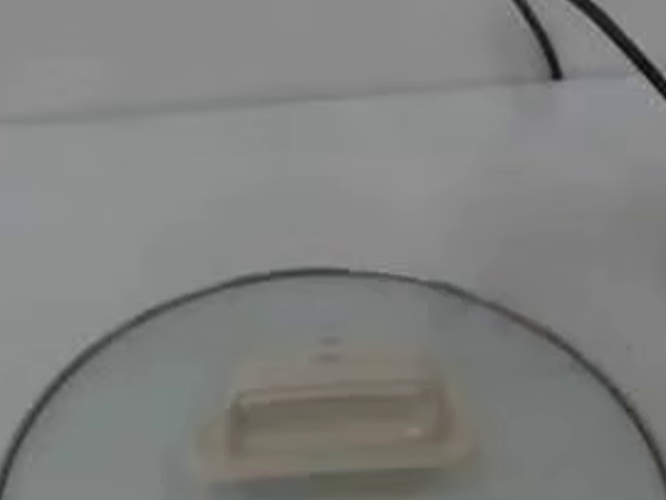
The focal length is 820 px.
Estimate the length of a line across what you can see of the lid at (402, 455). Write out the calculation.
Physical size ≈ 27.6 cm
Opposite edges: (16, 455), (657, 455)
Size in pixels = 657 - 16 = 641 px
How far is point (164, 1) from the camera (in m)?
0.538
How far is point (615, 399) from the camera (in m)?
0.367
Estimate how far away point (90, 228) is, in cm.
48.0
